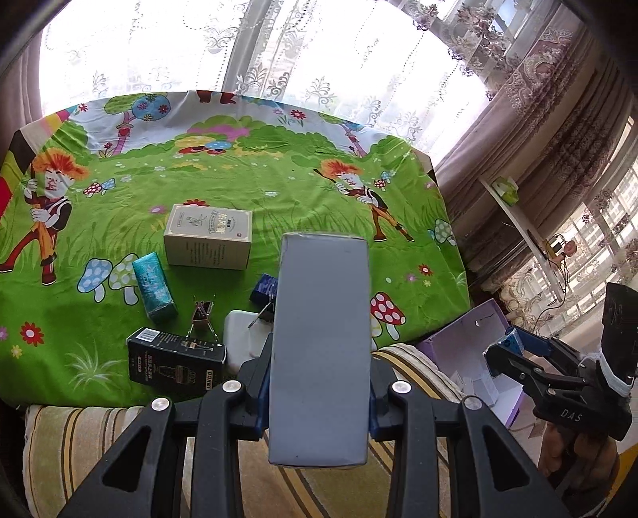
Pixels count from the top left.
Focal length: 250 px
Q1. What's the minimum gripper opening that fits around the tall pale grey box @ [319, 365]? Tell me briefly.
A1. It's about 34 mm across.

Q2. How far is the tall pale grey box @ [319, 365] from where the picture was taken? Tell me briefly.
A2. 79 mm or so.

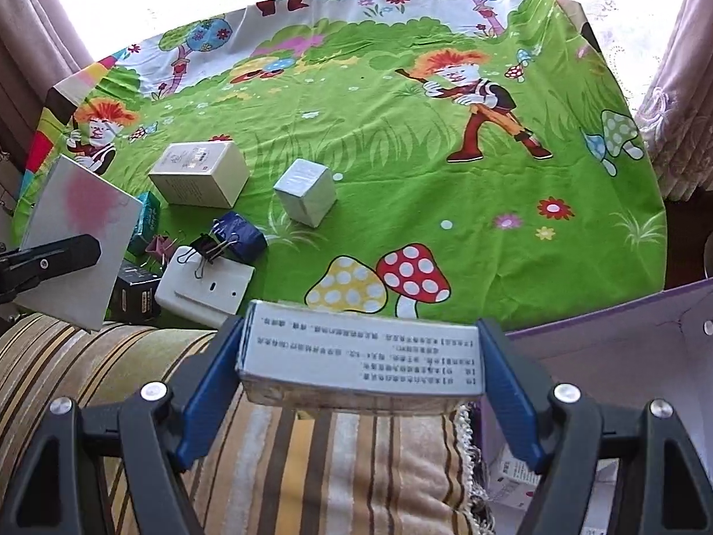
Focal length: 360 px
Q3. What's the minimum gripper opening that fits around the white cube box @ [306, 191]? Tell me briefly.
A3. It's about 52 mm across.

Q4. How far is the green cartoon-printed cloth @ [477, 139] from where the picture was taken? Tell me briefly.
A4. 371 mm or so.

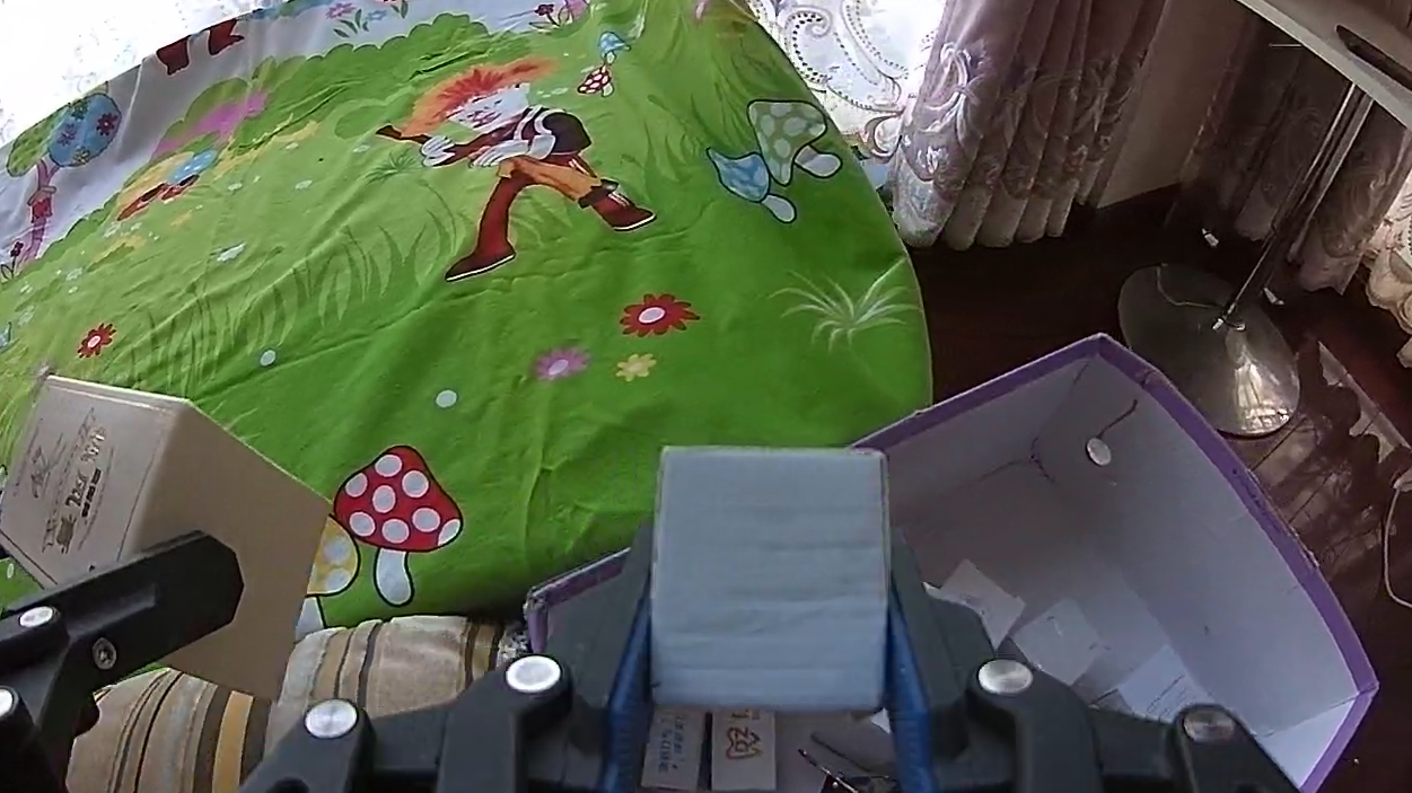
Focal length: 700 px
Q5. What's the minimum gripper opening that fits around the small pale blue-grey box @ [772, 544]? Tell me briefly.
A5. It's about 34 mm across.

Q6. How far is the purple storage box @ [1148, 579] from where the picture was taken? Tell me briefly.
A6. 346 mm or so.

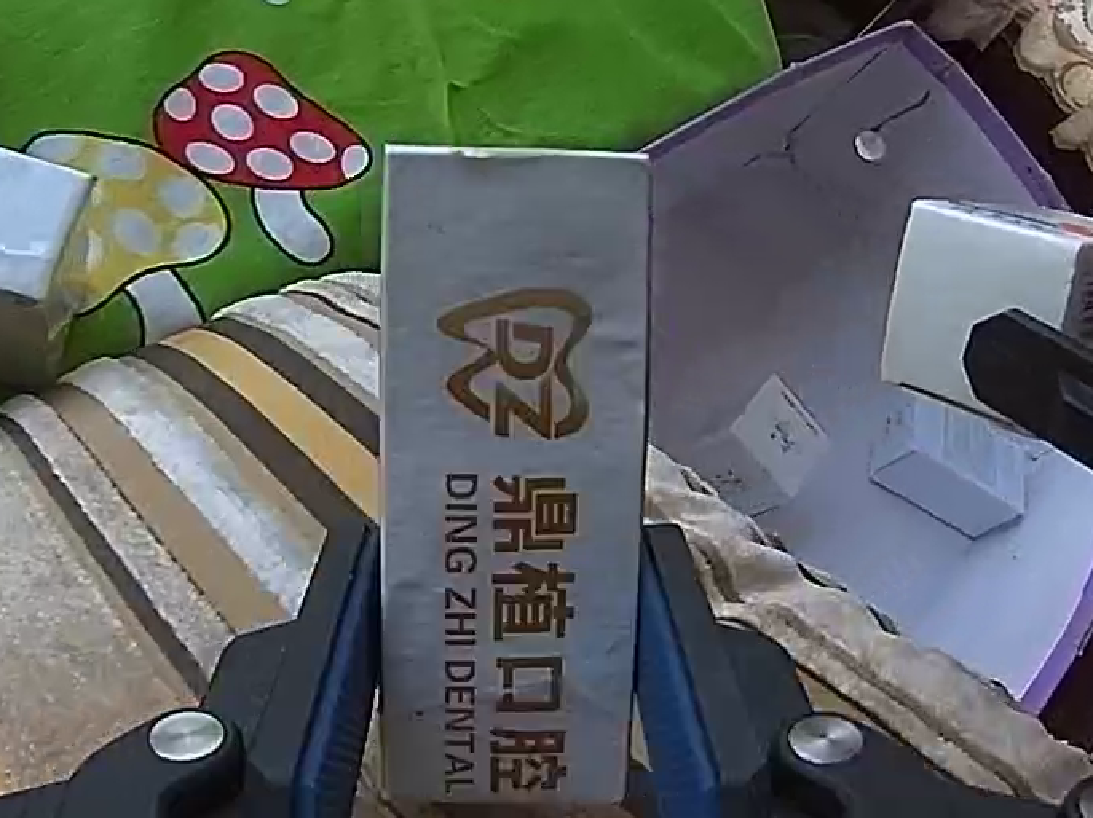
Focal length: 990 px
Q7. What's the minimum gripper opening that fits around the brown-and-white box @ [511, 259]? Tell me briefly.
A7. It's about 28 mm across.

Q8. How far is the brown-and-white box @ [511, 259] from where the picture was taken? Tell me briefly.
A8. 103 mm or so.

